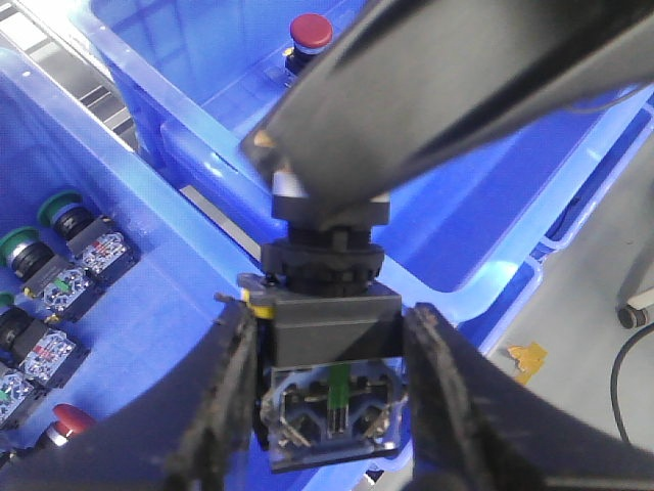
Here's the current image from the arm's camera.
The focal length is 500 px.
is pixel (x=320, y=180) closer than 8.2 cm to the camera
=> Nope
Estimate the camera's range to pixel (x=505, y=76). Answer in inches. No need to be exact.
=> Approx. 4 in
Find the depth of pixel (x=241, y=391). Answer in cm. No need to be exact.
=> Approx. 10 cm
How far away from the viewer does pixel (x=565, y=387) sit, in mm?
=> Approx. 1184 mm
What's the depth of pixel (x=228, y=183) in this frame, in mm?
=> Approx. 298 mm
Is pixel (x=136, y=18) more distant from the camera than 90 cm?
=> Nope
